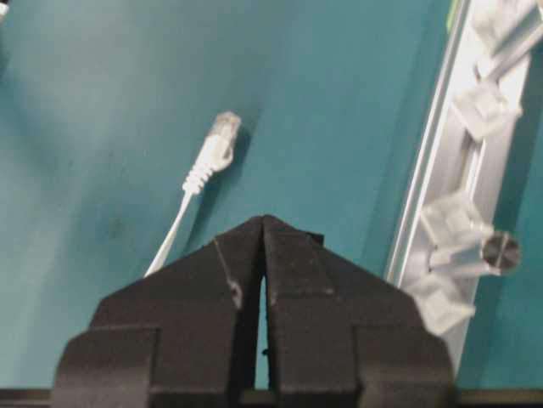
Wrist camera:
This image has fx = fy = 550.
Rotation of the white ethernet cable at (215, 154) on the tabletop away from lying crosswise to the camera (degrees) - 67 degrees
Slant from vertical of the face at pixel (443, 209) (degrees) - 75 degrees
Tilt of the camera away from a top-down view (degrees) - 12 degrees
